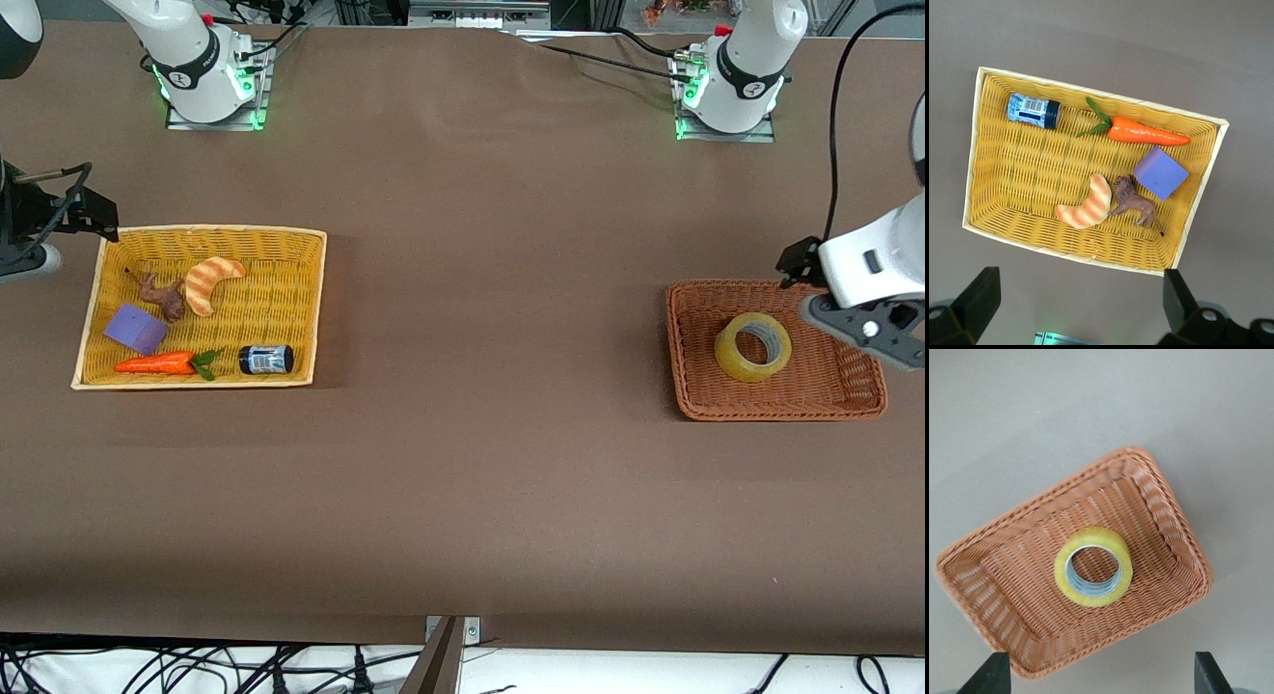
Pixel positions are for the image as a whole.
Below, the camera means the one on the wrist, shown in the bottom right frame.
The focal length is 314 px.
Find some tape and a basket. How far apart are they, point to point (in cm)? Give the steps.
Tape: pixel (1094, 567), depth ≈ 49.9 cm
Basket: pixel (1193, 546), depth ≈ 43.0 cm
Offset across the image ≈ 14.7 cm
Depth offset = 49.9 − 43.0 = 6.9 cm
Straight-line distance = √(offset across the image² + depth offset²) = √(14.7² + 6.9²) = 16.2 cm
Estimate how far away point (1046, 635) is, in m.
0.53
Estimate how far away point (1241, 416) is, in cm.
44.7
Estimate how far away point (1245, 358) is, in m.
0.43
